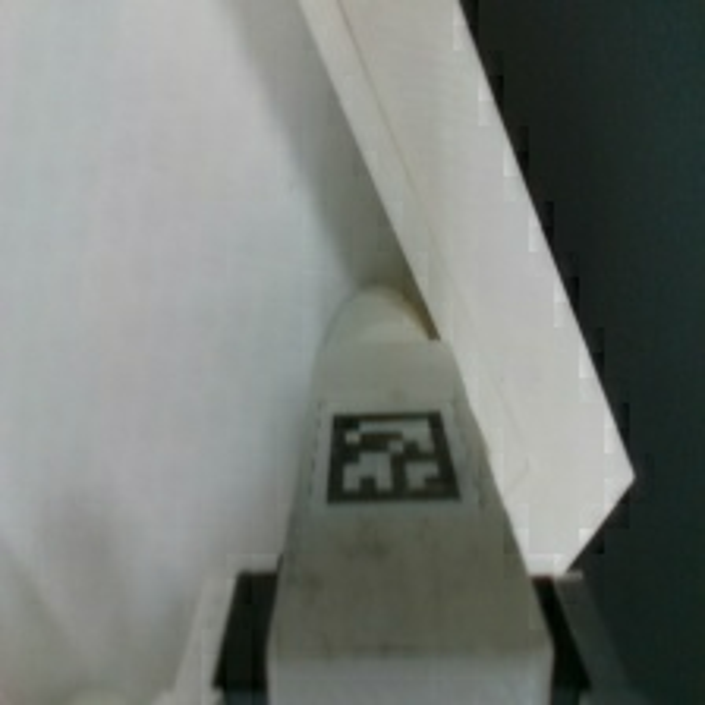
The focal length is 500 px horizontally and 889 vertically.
### Estimate the distance that separates the panel at (127, 284) and the surface at (221, 442). A rough figure will do.
4 cm

### Looking at this photo, what's the depth of the panel at (127, 284)? A rough figure will do.
14 cm

### From the camera's point of view, which is nearer: the surface at (265, 435) or the surface at (457, 231)?
the surface at (457, 231)

### How far away does the surface at (221, 442) sit from the point where this was shot? A rough figure will do.
15 cm

### How far does the surface at (203, 165) lie from the point of view of this shot? A rough figure will do.
14 cm

### Distance of the surface at (527, 80) from the lens? A rough figure will do.
14 cm

